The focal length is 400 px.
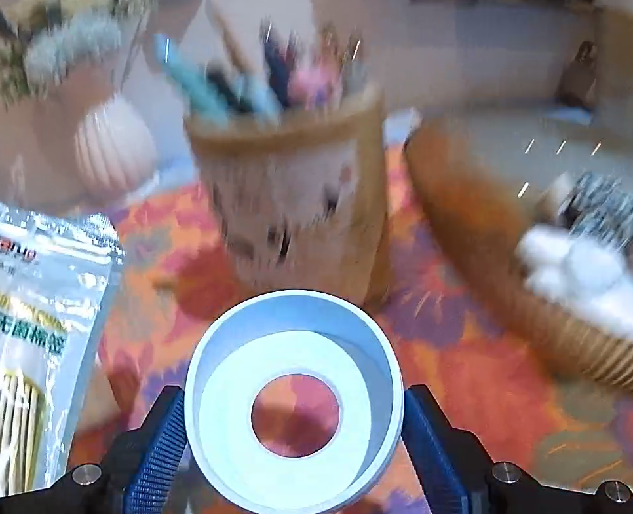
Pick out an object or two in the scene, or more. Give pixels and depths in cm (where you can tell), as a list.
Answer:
- white tape roll (293, 403): 18.7 cm
- white vase (112, 146): 37.3 cm
- gold ribbed bowl (614, 348)
- wooden pen holder (286, 198): 17.0 cm

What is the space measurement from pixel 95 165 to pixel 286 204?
0.310 m

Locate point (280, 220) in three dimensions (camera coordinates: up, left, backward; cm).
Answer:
(1.6, 1.6, -17.7)

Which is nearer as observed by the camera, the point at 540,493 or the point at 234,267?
the point at 540,493

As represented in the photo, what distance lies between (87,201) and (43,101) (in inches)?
6.32

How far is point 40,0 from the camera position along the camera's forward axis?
10.76 inches

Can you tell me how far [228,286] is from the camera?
268mm

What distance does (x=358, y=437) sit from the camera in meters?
0.111

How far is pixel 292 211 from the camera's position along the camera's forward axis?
174 mm

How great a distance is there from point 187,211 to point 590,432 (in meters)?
0.353

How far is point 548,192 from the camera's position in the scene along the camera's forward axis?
265mm

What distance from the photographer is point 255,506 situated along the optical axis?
89 mm

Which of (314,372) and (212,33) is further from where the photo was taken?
(212,33)

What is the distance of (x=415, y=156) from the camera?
0.211 m

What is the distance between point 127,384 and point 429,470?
0.619 feet

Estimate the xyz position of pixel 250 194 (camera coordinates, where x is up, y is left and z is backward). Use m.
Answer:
(0.027, 0.028, -0.172)

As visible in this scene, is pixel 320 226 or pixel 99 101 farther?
pixel 99 101

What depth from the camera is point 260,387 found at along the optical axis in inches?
4.85
